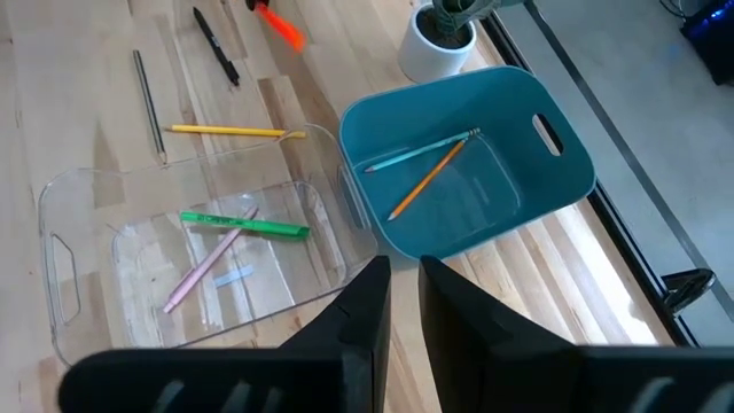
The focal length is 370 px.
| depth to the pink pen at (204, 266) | 15.8 inches |
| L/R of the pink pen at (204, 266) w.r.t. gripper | left |
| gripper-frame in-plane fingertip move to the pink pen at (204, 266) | left 7.7 inches; down 5.7 inches |
